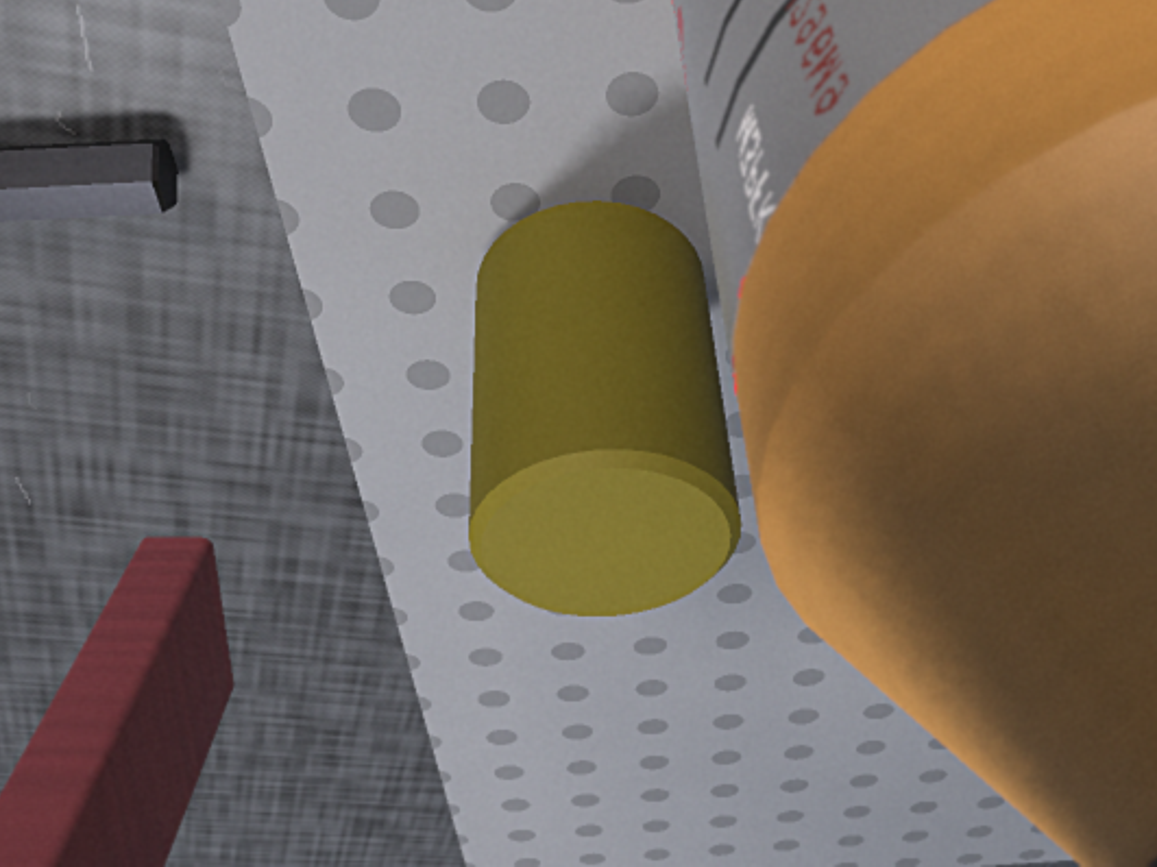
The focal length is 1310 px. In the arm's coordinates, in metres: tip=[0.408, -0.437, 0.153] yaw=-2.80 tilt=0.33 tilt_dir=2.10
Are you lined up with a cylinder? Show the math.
Cylinder: pixel (598, 414)
Spot straight below the gripper: (713, 111)
Error right in the image ~ -0.015 m
Error up in the image ~ -0.012 m
Image right, in the arm's axes = (cos(yaw), sin(yaw)) = (cos(-2.80), sin(-2.80)) = (-0.942, -0.335)
Image up, in the arm's axes = (-sin(yaw), cos(yaw)) = (0.335, -0.942)
Move = error right * image right + error up * image up = -0.015 * (-0.942, -0.335) + (-0.012) * (0.335, -0.942) = (0.010, 0.016) m
Target = tip + move = (0.408, -0.437) + (0.010, 0.016) = (0.418, -0.421) m
Distance to move = sqrt(0.010**2 + 0.016**2) = 0.019 m
Lined up (within 0.02 m)? 0.019 < 0.02, so yes
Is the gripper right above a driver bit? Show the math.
Driver bit: pixel (49, 181)
Spot straight below the gripper: (713, 111)
Error right in the image ~ -0.075 m
Error up in the image ~ -0.003 m
Image right, in the arm's axes = (cos(yaw), sin(yaw)) = (cos(-2.80), sin(-2.80)) = (-0.942, -0.335)
Image up, in the arm's axes = (-sin(yaw), cos(yaw)) = (0.335, -0.942)
Move = error right * image right + error up * image up = -0.075 * (-0.942, -0.335) + (-0.003) * (0.335, -0.942) = (0.070, 0.028) m
Target = tip + move = (0.408, -0.437) + (0.070, 0.028) = (0.478, -0.409) m
Distance to move = sqrt(0.070**2 + 0.028**2) = 0.075 m
Lined up (within 0.02 m)? 0.075 >= 0.02, so no
